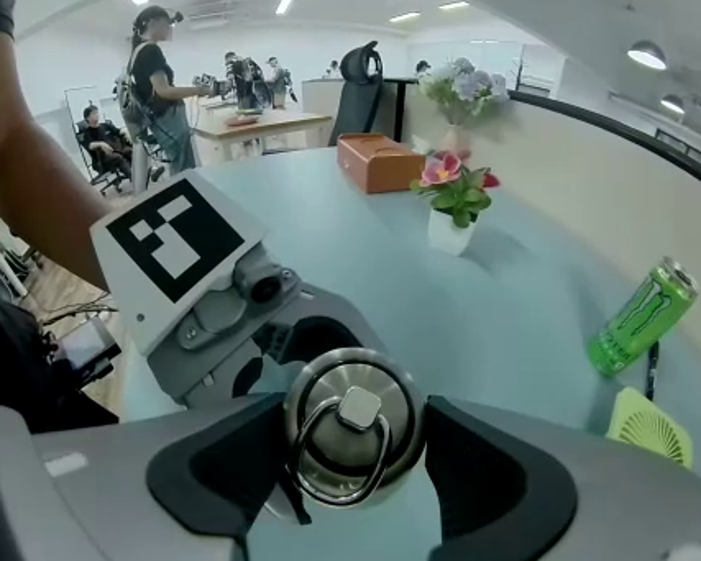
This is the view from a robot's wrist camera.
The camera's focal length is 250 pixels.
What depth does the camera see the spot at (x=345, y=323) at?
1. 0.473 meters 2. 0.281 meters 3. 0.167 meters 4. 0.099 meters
3
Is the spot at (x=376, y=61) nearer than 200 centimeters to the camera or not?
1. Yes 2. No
1
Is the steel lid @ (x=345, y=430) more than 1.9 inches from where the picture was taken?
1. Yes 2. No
1
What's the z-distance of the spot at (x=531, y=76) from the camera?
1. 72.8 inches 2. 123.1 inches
2
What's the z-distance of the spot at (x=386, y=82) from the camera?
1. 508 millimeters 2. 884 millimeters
2
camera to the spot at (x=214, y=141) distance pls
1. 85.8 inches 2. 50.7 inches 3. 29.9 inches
2
